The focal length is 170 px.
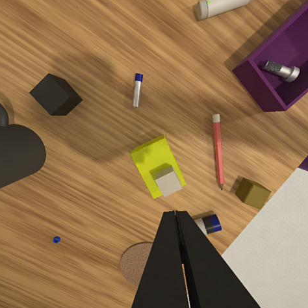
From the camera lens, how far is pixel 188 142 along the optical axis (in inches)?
9.96

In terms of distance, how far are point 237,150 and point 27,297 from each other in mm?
471

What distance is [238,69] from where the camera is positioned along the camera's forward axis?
213 mm

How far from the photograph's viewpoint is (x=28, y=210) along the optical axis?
0.29 metres

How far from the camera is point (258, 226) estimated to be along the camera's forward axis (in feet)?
3.31

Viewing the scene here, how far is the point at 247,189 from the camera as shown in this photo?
9.36 inches

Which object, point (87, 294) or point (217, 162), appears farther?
point (87, 294)

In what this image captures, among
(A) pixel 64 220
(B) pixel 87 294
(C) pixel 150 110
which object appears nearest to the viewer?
(C) pixel 150 110

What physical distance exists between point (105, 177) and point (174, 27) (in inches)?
9.39

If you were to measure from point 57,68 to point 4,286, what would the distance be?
403 millimetres

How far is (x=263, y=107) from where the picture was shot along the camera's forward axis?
0.23 m

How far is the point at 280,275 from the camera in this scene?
108.3 centimetres

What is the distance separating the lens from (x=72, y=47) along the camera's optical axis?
232 mm

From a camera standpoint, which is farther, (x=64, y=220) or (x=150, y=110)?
(x=64, y=220)

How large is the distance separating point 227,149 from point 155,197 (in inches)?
5.28

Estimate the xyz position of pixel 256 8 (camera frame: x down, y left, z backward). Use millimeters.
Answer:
(-192, -135, -211)

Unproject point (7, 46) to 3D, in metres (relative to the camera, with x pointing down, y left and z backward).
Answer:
(-0.144, 0.196, -0.236)
